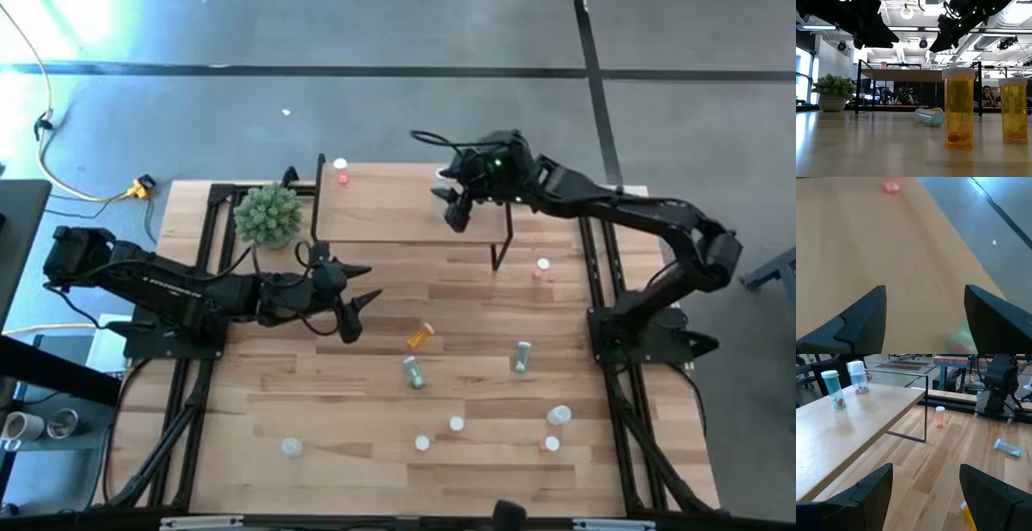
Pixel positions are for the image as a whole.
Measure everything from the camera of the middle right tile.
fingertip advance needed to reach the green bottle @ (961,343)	5 centimeters.
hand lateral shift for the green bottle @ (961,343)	Right: 3 centimeters.
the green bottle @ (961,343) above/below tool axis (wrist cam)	Down: 8 centimeters.
